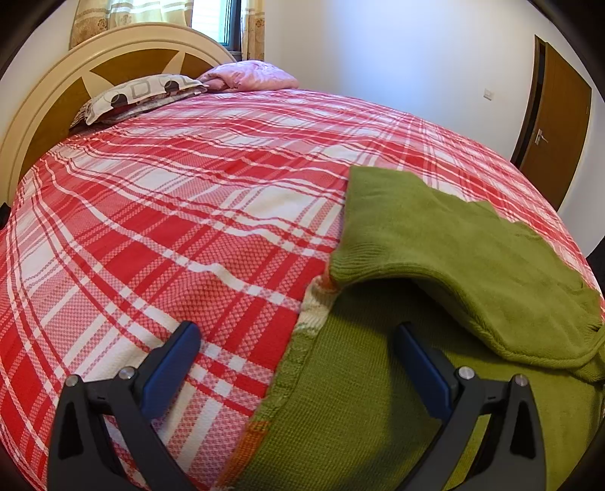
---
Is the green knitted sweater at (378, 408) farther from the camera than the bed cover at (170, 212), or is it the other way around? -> the bed cover
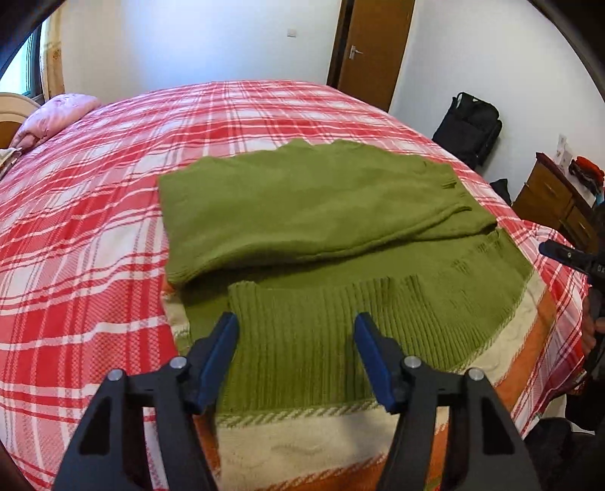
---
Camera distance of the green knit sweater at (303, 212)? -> approx. 7.6 in
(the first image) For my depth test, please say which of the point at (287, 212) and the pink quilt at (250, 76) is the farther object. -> the pink quilt at (250, 76)
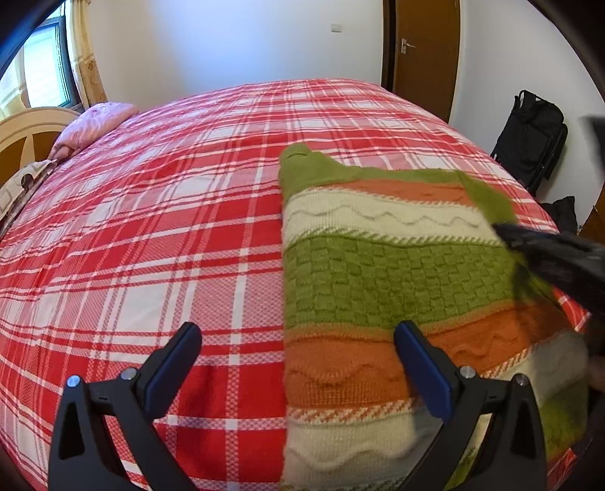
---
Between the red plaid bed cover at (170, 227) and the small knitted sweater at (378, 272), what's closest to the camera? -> the small knitted sweater
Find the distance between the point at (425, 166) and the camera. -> approx. 10.3 in
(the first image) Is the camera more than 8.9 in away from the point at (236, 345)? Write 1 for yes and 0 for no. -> 0
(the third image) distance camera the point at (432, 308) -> approx. 4.2 in
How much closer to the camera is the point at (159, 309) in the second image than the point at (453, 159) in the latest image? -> 5.9 in
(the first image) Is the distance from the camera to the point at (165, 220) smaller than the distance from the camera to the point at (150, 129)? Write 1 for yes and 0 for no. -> 1
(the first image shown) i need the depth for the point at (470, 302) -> approx. 3.8 in
